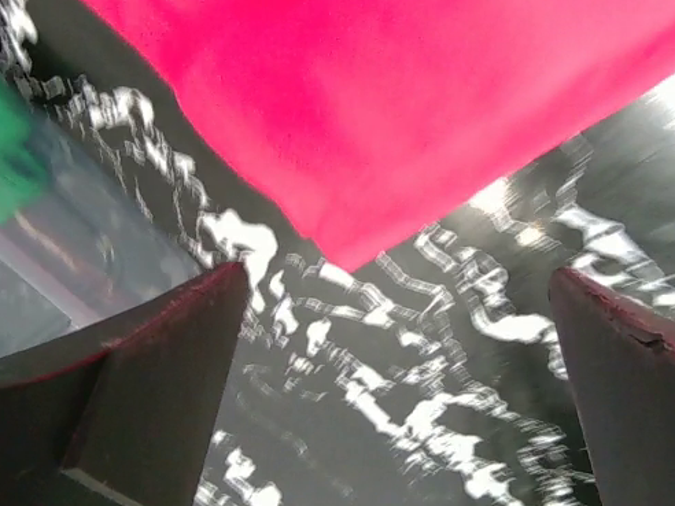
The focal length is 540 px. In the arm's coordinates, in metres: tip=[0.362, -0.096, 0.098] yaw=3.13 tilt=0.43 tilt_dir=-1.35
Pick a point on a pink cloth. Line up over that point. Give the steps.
Pink cloth: at (376, 43)
Spot straight below the gripper: (421, 168)
Gap right in the image ≈ -0.019 m
Gap up in the image ≈ 0.052 m
Image right, in the arm's axes = (cos(yaw), sin(yaw)) = (cos(3.13), sin(3.13)) = (-1.000, 0.012)
Image up, in the arm's axes = (-sin(yaw), cos(yaw)) = (-0.012, -1.000)
Move = gap right × image right + gap up × image up = -0.019 × (-1.000, 0.012) + 0.052 × (-0.012, -1.000) = (0.018, -0.052) m
Target = tip + move = (0.362, -0.096) + (0.018, -0.052) = (0.380, -0.148) m
Length of the move = √(0.018² + (-0.052)²) = 0.055 m
Lined up to begin with (within 0.02 m)? 0.055 ≥ 0.02, so no
